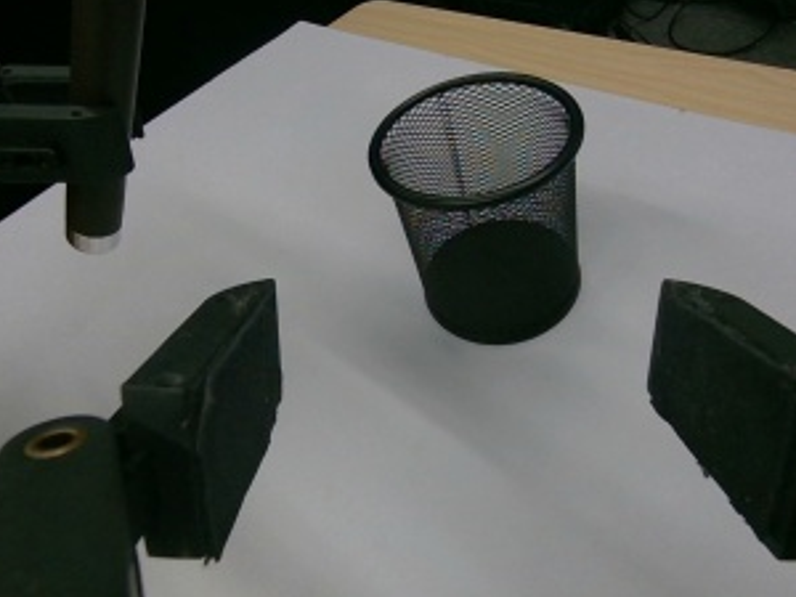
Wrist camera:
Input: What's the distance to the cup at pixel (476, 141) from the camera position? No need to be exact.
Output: 29 cm
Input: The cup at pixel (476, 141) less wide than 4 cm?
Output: no
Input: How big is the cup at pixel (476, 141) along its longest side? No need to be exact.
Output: 13 cm
